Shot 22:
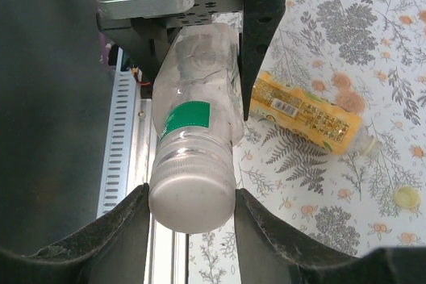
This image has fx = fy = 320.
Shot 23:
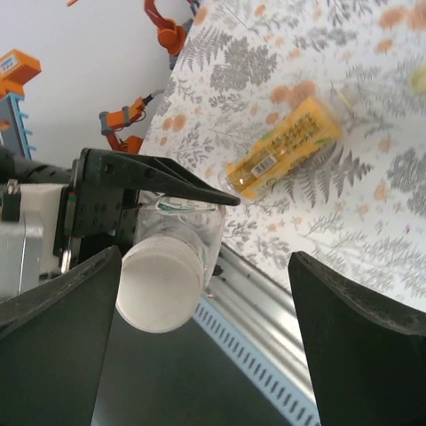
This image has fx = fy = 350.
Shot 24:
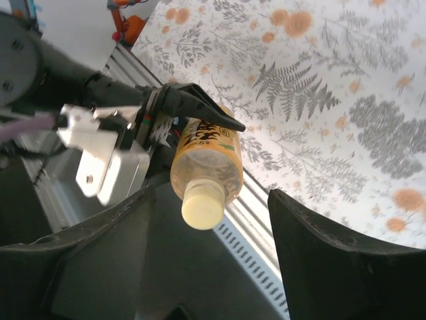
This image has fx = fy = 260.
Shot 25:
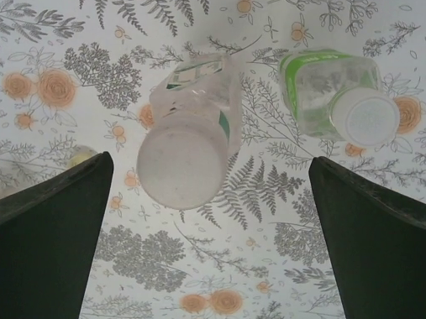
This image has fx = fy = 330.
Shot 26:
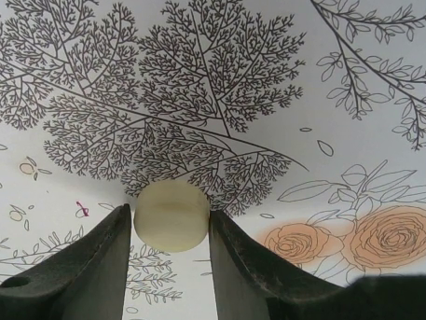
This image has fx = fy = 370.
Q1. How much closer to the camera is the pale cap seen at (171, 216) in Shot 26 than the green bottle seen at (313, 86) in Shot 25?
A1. 84 millimeters

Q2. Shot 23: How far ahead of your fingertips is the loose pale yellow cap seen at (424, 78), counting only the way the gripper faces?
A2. Around 294 millimeters

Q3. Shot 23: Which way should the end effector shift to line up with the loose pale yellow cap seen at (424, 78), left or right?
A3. Right

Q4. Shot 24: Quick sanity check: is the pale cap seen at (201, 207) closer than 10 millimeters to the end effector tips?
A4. No

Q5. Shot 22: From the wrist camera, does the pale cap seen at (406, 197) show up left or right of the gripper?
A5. Right

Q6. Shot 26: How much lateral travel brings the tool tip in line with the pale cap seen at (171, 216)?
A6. Right 1 millimeter

